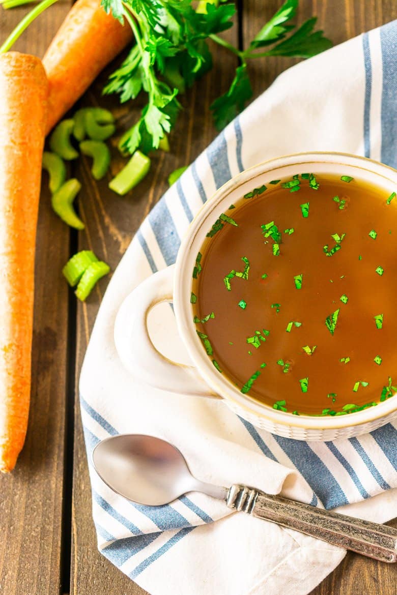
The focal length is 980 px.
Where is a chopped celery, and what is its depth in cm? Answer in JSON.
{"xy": [66, 203], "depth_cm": 57.6}
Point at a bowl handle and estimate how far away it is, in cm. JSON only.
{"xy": [143, 343], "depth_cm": 46.9}
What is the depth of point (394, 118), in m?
0.535
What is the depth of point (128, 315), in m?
0.474
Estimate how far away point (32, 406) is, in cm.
56.2
